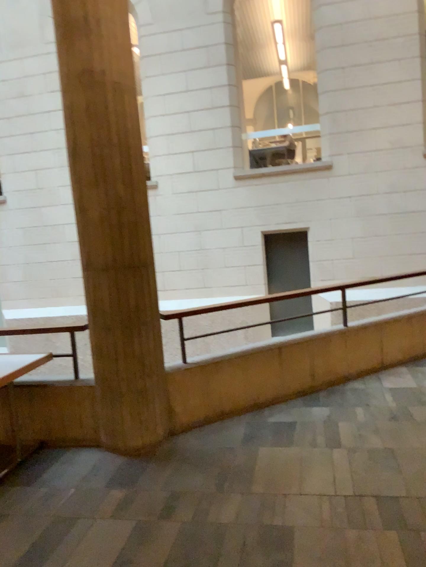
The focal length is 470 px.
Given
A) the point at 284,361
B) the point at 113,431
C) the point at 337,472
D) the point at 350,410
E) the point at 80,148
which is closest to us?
the point at 337,472

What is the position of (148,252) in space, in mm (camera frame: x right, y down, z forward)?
(-491, -221, 3533)

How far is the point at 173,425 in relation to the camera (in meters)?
3.76

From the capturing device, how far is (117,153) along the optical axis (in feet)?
10.8

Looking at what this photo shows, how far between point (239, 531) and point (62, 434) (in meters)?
1.88

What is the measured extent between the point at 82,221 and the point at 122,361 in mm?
1050

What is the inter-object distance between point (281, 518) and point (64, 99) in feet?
9.88

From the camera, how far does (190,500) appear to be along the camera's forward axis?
2.76 meters

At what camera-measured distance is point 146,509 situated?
2.71 m

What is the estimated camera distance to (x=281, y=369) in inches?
170

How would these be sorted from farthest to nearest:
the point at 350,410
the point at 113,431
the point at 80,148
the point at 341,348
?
1. the point at 341,348
2. the point at 350,410
3. the point at 113,431
4. the point at 80,148

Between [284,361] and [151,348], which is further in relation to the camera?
[284,361]

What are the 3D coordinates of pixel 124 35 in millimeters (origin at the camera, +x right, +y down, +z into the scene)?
(-628, -1729, 3289)

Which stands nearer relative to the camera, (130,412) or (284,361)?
(130,412)

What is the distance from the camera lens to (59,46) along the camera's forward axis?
326cm

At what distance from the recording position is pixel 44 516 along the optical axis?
2.73 meters

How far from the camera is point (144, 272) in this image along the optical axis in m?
3.49

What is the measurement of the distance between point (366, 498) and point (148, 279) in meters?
2.03

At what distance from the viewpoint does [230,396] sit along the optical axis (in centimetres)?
406

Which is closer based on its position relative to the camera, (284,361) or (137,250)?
(137,250)

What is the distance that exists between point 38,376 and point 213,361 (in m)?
1.44

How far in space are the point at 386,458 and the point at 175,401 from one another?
1620 millimetres

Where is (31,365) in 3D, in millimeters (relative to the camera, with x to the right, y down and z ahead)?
(-1448, 663, 3719)
